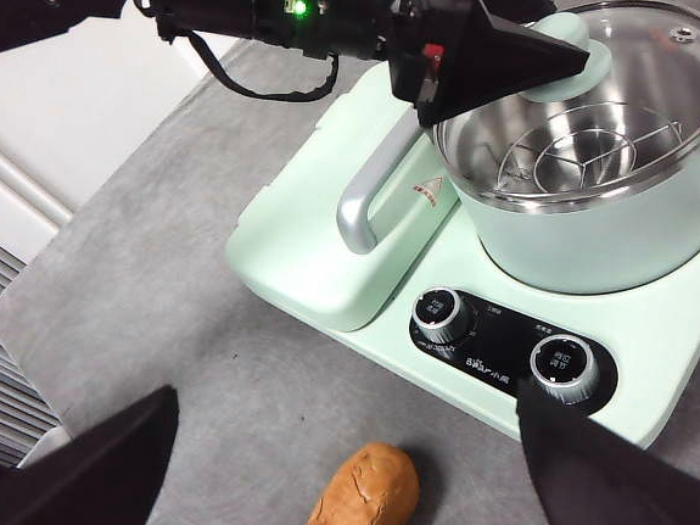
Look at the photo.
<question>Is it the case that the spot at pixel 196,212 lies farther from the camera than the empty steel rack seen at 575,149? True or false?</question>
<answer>True</answer>
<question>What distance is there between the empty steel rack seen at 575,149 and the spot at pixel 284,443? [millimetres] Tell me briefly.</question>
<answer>Around 303 mm, point to point.</answer>
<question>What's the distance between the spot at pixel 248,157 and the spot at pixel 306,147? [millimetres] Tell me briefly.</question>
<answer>roughly 237 mm</answer>
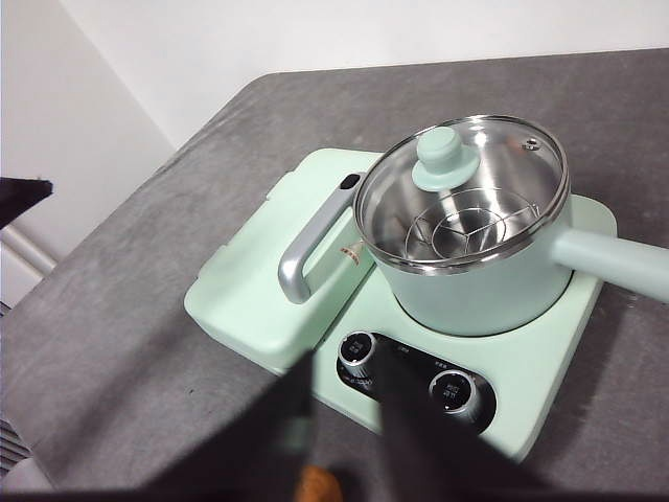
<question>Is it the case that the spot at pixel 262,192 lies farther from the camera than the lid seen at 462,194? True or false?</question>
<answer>True</answer>
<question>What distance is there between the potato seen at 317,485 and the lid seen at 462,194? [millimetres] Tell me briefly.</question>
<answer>Around 246 mm, point to point.</answer>
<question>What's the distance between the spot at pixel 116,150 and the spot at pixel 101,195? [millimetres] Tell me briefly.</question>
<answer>roughly 150 mm</answer>
